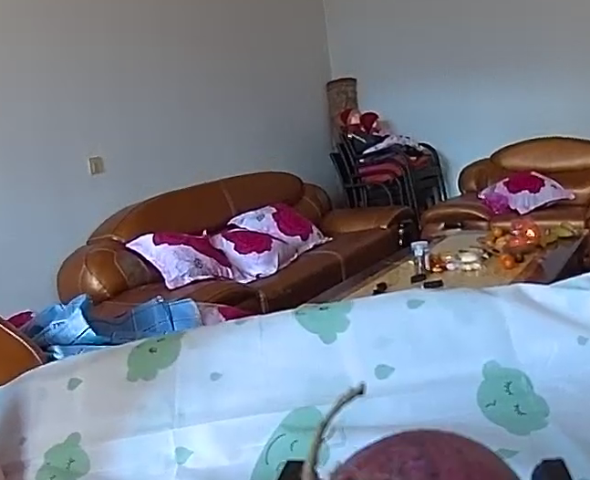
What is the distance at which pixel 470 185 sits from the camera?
3884 mm

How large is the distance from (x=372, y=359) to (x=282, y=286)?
2140 mm

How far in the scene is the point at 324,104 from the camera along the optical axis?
470.4cm

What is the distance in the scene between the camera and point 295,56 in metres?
4.410

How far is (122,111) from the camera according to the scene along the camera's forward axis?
3.042m

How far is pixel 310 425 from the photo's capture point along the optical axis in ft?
1.124

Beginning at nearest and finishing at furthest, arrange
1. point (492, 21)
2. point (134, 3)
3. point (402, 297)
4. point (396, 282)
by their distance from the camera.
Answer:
point (402, 297), point (396, 282), point (134, 3), point (492, 21)

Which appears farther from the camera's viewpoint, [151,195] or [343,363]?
[151,195]

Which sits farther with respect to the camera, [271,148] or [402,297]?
[271,148]

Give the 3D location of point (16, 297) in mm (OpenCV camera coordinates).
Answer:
(-1346, 211, 2431)

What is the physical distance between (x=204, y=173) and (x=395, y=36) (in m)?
2.081

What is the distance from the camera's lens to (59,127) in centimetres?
270.7

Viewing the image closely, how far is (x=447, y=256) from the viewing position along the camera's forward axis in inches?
80.67

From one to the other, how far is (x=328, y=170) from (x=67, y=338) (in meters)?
3.565

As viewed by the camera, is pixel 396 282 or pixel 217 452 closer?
pixel 217 452

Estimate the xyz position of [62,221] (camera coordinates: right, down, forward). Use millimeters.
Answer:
(-1197, -131, 2690)

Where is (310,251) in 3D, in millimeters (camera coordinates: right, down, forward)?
(83, 62, 3028)

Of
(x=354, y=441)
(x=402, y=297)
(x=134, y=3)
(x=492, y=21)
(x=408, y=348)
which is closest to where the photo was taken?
(x=354, y=441)

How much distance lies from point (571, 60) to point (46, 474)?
14.170 feet

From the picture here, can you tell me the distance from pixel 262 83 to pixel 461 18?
165.6cm

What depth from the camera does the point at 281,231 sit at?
304.0 cm

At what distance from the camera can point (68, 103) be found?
2748mm

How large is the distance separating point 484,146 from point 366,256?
5.729 feet
